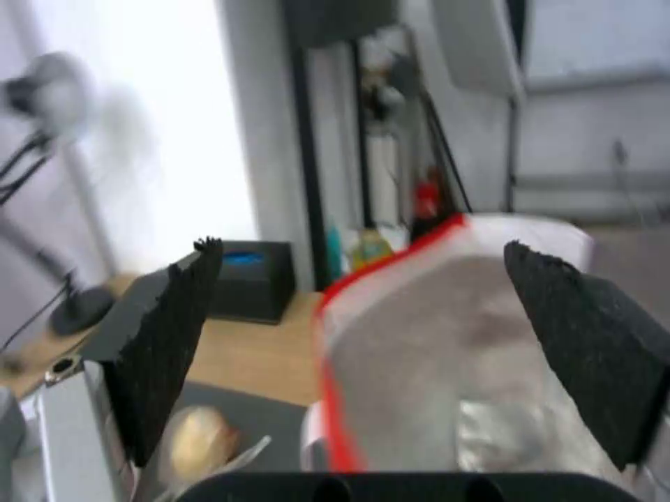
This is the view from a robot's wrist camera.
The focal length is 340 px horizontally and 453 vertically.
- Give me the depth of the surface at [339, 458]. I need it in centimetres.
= 15.5
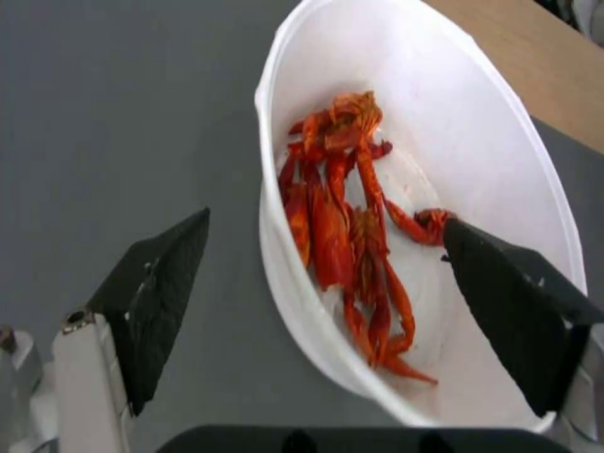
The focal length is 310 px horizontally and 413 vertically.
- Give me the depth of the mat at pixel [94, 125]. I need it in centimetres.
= 22.1
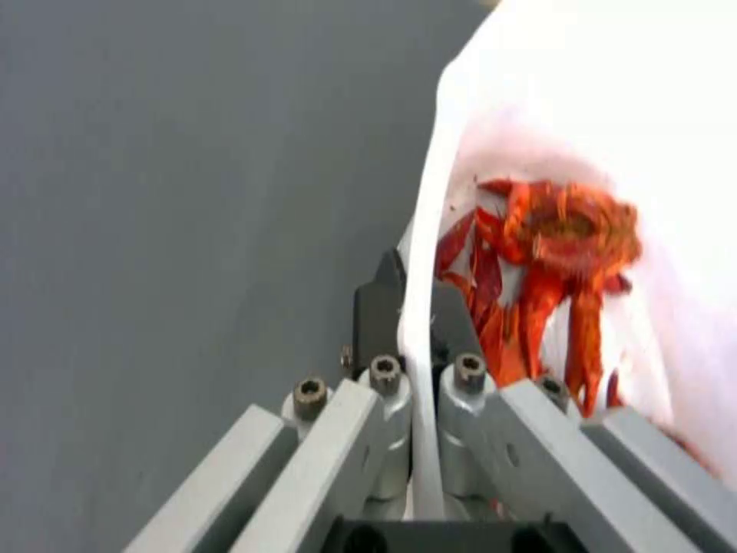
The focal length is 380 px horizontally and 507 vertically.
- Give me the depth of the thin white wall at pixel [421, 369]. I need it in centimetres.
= 10.5
